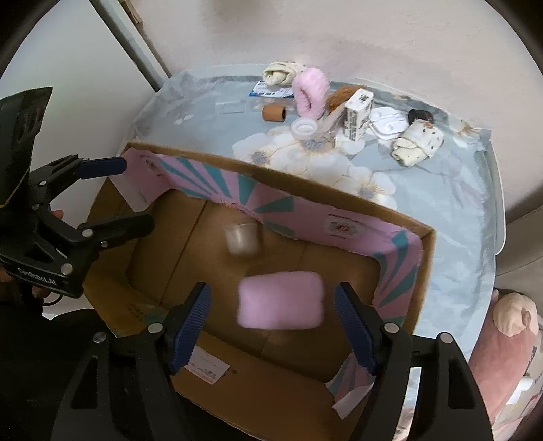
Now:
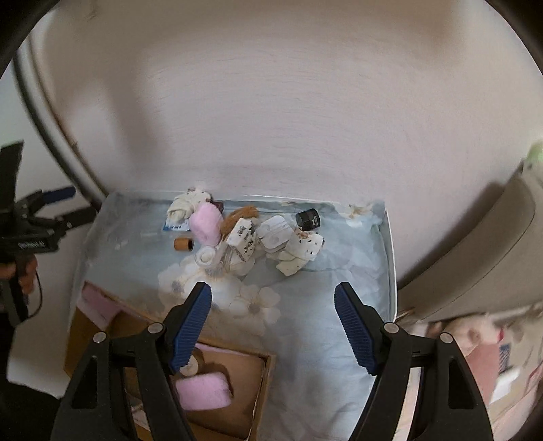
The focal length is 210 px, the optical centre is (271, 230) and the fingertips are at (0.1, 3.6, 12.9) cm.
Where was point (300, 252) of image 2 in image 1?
[422, 142]
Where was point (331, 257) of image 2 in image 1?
[445, 163]
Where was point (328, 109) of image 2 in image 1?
out of view
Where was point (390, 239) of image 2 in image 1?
[496, 167]
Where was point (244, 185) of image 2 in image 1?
[357, 65]
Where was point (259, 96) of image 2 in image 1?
out of view
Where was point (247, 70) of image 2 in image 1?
out of view
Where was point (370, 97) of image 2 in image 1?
out of view
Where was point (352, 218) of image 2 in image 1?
[459, 135]
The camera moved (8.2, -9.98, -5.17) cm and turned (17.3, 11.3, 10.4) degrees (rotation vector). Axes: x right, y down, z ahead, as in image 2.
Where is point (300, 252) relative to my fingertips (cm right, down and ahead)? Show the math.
Same point in image 1: (422, 142)
Lens distortion: too large to triangulate
Depth by eye ~ 32.8 cm
Right of the camera = (x - centre x) * depth / focal length = (300 - 271) * 32.8 / 210 = 4.5 cm
Down from the camera = (y - centre y) * depth / focal length = (252 - 230) * 32.8 / 210 = 3.4 cm
Offset = (right, down, depth) - fingertips = (4.5, 3.4, 32.8) - (0.1, 3.6, 12.9) = (4.4, -0.2, 19.9) cm
Between the fingers? no
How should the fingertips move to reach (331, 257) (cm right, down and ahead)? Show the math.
Same point in image 1: (445, 163)
Lens distortion: too large to triangulate
Depth by eye ~ 31.9 cm
Right of the camera ~ 9.4 cm
Down from the camera ~ 4.3 cm
Offset = (right, down, depth) - fingertips = (9.4, 4.3, 31.9) - (0.1, 3.6, 12.9) = (9.3, 0.7, 19.0) cm
Between the fingers? no
